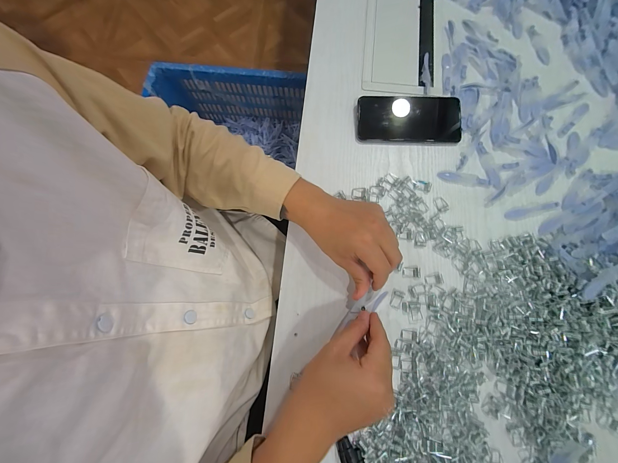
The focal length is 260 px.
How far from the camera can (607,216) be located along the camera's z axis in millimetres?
375

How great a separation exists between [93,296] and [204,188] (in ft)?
0.64

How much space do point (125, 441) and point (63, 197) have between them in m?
0.21

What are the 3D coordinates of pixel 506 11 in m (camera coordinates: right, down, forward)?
(0.356, -0.397, 0.471)

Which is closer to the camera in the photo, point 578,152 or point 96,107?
point 96,107

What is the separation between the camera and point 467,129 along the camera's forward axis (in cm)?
41.5

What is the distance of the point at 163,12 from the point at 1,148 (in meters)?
1.85

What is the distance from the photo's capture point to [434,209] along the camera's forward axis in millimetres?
387

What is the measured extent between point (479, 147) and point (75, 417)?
21.96 inches

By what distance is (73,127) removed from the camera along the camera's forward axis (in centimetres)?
21.9

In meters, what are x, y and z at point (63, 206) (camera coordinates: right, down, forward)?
(-0.196, -0.020, 0.208)

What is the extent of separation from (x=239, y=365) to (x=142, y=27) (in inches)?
75.51

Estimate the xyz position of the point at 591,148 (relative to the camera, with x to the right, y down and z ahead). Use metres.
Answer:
(0.440, -0.128, 0.405)

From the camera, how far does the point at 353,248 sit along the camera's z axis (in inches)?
12.06

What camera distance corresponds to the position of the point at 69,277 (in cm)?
20.2

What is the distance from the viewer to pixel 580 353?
313mm

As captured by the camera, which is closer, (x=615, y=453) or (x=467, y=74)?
(x=615, y=453)

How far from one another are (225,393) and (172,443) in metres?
0.07

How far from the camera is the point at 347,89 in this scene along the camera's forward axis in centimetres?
44.6

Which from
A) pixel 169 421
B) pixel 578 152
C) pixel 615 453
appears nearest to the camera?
pixel 169 421

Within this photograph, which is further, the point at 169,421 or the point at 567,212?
the point at 567,212

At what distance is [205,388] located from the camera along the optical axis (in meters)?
0.31

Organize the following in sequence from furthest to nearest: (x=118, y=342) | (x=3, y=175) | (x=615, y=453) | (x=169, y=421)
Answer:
1. (x=615, y=453)
2. (x=169, y=421)
3. (x=118, y=342)
4. (x=3, y=175)
